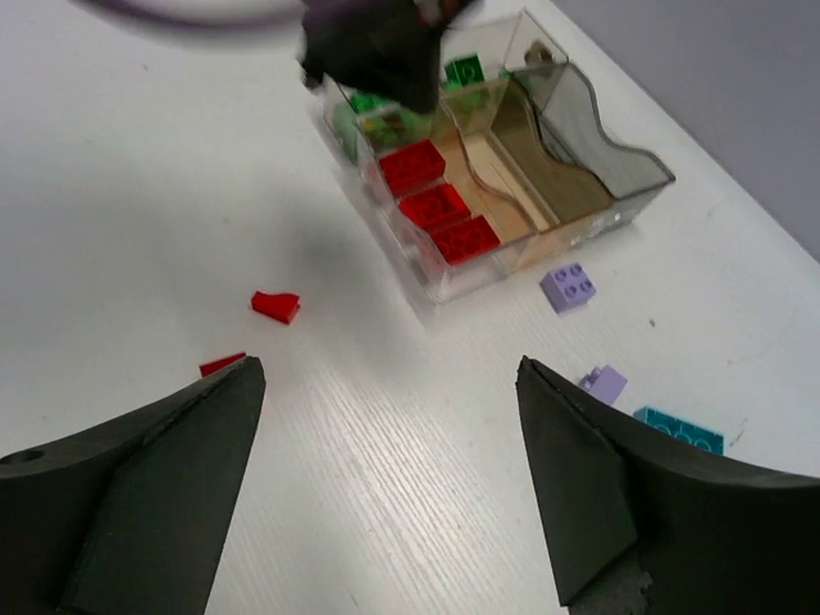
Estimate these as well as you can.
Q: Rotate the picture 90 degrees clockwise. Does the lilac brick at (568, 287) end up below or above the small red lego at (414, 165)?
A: Below
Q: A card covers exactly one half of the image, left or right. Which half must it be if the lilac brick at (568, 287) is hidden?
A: Right
